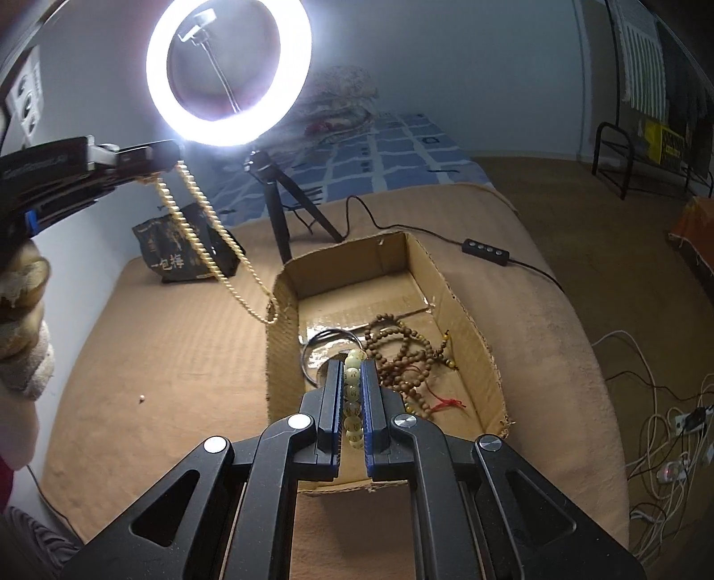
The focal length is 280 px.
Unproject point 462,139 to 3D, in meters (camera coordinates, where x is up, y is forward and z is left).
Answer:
(0.932, 1.339, -0.655)

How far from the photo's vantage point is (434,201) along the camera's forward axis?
48.3cm

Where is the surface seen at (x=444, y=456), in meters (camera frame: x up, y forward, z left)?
(-0.042, 0.060, -0.024)

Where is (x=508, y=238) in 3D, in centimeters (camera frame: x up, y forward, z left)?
(9.2, 37.5, -24.6)

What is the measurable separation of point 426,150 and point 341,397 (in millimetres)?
848

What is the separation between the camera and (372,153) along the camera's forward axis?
2.622 ft

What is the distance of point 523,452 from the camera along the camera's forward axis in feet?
0.59

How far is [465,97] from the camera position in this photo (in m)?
1.14

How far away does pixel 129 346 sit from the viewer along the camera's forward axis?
0.40 m

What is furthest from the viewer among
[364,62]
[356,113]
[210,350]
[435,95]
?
[435,95]

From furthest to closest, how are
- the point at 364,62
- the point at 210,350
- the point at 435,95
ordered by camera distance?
the point at 435,95 > the point at 364,62 > the point at 210,350

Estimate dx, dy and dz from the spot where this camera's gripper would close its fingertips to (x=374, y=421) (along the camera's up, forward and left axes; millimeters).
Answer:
(-1, -52, -6)

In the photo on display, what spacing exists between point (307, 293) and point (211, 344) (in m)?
0.16

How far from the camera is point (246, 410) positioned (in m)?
0.27

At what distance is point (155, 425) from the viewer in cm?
27.1

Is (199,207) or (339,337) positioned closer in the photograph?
(339,337)

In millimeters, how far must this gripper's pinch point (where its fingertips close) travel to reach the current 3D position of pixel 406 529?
163

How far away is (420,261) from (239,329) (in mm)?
257

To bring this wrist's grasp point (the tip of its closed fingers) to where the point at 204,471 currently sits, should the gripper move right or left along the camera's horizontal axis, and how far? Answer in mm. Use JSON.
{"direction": "left", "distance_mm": 39}

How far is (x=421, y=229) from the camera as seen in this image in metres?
0.42

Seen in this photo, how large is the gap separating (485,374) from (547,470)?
118 mm

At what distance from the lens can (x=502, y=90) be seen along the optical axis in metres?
1.06

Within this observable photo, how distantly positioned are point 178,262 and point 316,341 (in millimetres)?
357

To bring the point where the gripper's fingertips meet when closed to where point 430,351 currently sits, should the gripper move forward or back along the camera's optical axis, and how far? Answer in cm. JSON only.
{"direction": "forward", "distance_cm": 12.8}

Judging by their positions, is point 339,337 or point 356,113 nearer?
point 339,337

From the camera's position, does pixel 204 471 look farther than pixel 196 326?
No

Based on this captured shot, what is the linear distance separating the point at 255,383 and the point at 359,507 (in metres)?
0.18
